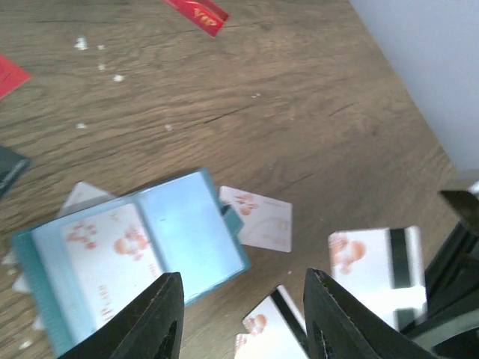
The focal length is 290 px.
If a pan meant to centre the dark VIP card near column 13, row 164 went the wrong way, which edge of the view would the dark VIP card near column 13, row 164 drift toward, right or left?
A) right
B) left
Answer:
B) left
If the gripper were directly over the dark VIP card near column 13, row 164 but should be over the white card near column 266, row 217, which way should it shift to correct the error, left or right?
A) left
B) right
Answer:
B) right
